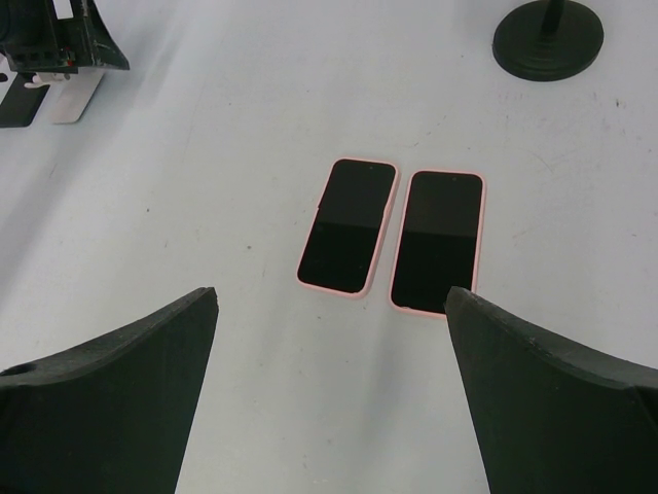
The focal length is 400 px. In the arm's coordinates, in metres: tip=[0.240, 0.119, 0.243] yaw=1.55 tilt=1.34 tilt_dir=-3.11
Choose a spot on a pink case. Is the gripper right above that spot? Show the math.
Pink case: at (480, 221)
Spot straight below the gripper: (394, 379)
Offset right in the picture: about 0.091 m
Offset up in the picture: about 0.137 m
Picture right, in the arm's axes = (cos(yaw), sin(yaw)) = (cos(1.55), sin(1.55)) = (0.021, 1.000)
Picture up, in the arm's axes = (-sin(yaw), cos(yaw)) = (-1.000, 0.021)
Move = offset right * picture right + offset up * picture up = 0.091 * (0.021, 1.000) + 0.137 * (-1.000, 0.021) = (-0.135, 0.094) m
Target = tip + move = (0.240, 0.119) + (-0.135, 0.094) = (0.105, 0.213) m
Length of the move = sqrt((-0.135)^2 + 0.094^2) = 0.165 m
Lined up (within 0.02 m)? 0.165 >= 0.02, so no
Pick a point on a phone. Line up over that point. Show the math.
Phone: at (345, 237)
Spot straight below the gripper: (394, 379)
Offset right in the picture: about -0.038 m
Offset up in the picture: about 0.136 m
Picture right, in the arm's axes = (cos(yaw), sin(yaw)) = (cos(1.55), sin(1.55)) = (0.021, 1.000)
Picture up, in the arm's axes = (-sin(yaw), cos(yaw)) = (-1.000, 0.021)
Move = offset right * picture right + offset up * picture up = -0.038 * (0.021, 1.000) + 0.136 * (-1.000, 0.021) = (-0.137, -0.035) m
Target = tip + move = (0.240, 0.119) + (-0.137, -0.035) = (0.103, 0.084) m
Length of the move = sqrt((-0.137)^2 + (-0.035)^2) = 0.141 m
Already lined up (within 0.02 m)? 0.141 >= 0.02, so no
